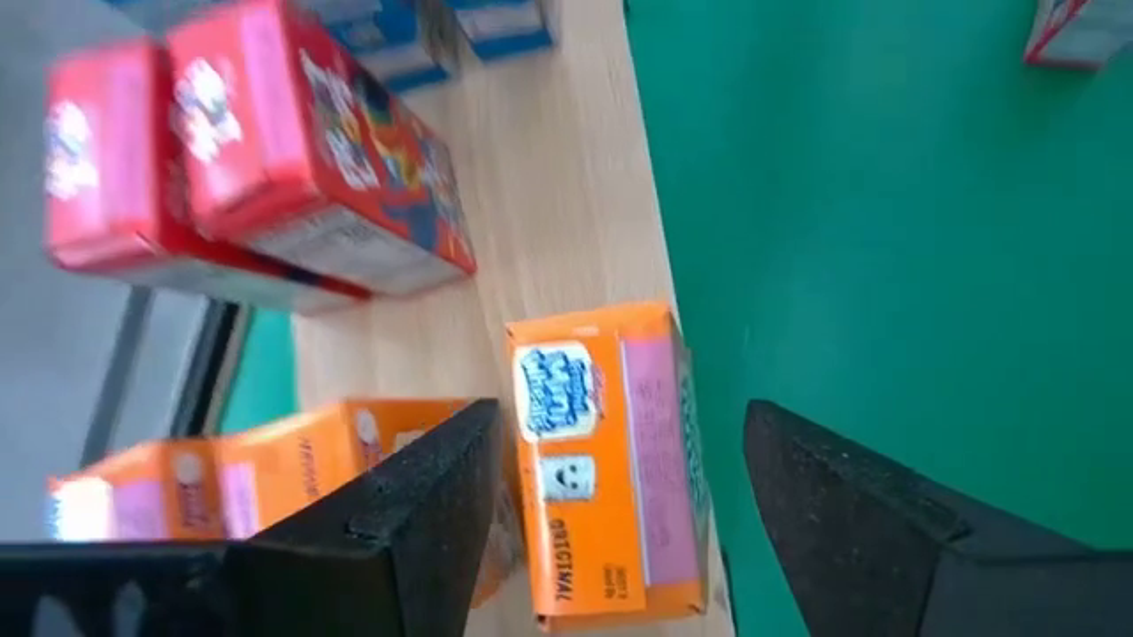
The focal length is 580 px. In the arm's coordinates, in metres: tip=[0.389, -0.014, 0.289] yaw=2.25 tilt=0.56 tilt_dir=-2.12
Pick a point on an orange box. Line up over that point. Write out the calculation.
Orange box: at (602, 450)
Spot straight below the gripper: (637, 424)
Offset right in the picture ≈ -0.009 m
Offset up in the picture ≈ -0.006 m
Picture right, in the arm's axes = (cos(yaw), sin(yaw)) = (cos(2.25), sin(2.25)) = (-0.628, 0.778)
Picture up, in the arm's axes = (-sin(yaw), cos(yaw)) = (-0.778, -0.628)
Move = offset right × picture right + offset up × picture up = -0.009 × (-0.628, 0.778) + (-0.006) × (-0.778, -0.628) = (0.010, -0.003) m
New position = tip + move = (0.389, -0.014) + (0.010, -0.003) = (0.399, -0.017) m
Distance to move = √(0.010² + (-0.003)²) = 0.010 m
Lined up to begin with (within 0.02 m)? 0.010 < 0.02, so yes
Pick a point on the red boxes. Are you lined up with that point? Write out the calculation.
Red boxes: at (266, 160)
Spot straight below the gripper: (637, 424)
Offset right in the picture ≈ -0.105 m
Offset up in the picture ≈ 0.076 m
Picture right, in the arm's axes = (cos(yaw), sin(yaw)) = (cos(2.25), sin(2.25)) = (-0.628, 0.778)
Picture up, in the arm's axes = (-sin(yaw), cos(yaw)) = (-0.778, -0.628)
Move = offset right × picture right + offset up × picture up = -0.105 × (-0.628, 0.778) + 0.076 × (-0.778, -0.628) = (0.007, -0.129) m
New position = tip + move = (0.389, -0.014) + (0.007, -0.129) = (0.396, -0.143) m
Distance to move = √(0.007² + (-0.129)²) = 0.129 m
Lined up (within 0.02 m)? 0.129 ≥ 0.02, so no
